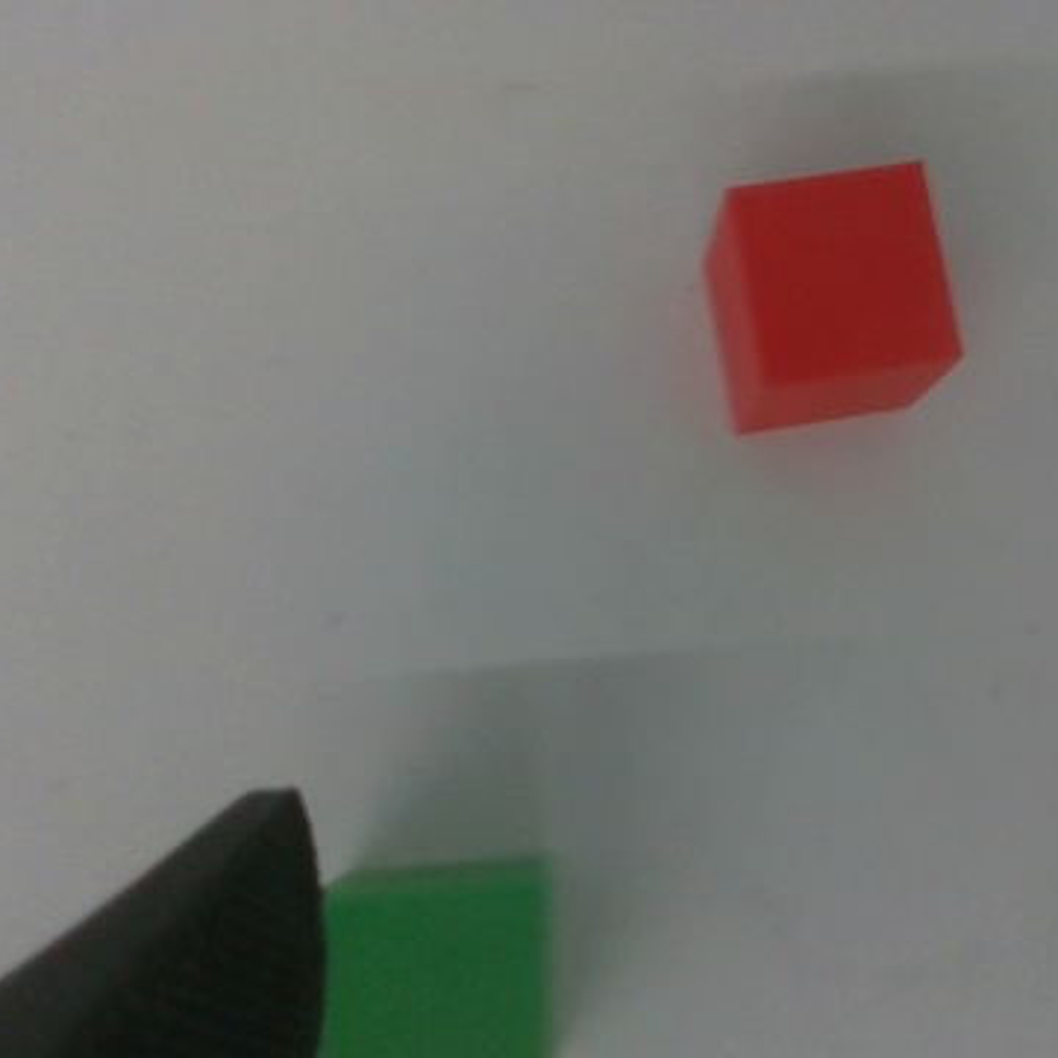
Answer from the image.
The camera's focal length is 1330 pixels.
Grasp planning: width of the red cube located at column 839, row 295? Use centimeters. 6.1 centimeters
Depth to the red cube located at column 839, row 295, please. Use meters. 0.308 meters
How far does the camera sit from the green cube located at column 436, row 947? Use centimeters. 27.6 centimeters
